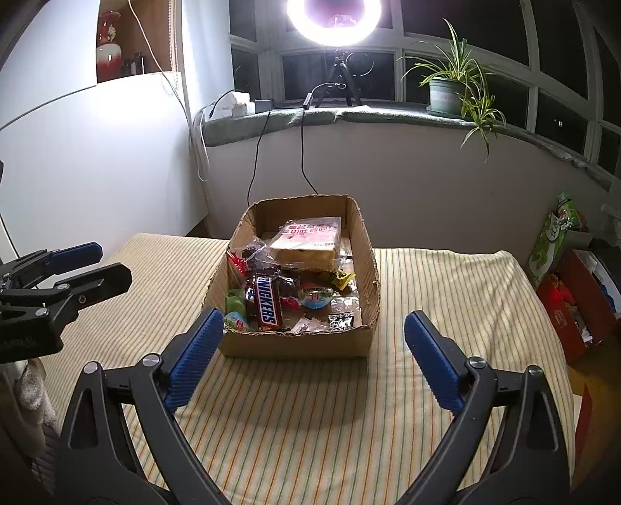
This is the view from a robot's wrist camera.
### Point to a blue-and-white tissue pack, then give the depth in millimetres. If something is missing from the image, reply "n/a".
n/a

### Do you have the wrapped bread slice in sight? Write 1 for yes and 0 for no.
1

### Find a brown cardboard box. Give the pixel, then the depth in millimetres. If something is missing from the image, reply "n/a".
(299, 343), 192 millimetres

### does the camera sit more than 300 millimetres from the surface at (464, 169)
Write 1 for yes and 0 for no.
1

### Roughly how far is the surface at (450, 140) from the surface at (335, 39) in the actual scene?
435 millimetres

### Compute the depth of the yellow striped cloth at (446, 280) in camera coordinates. If something is missing from the image, reply "n/a".
296 millimetres

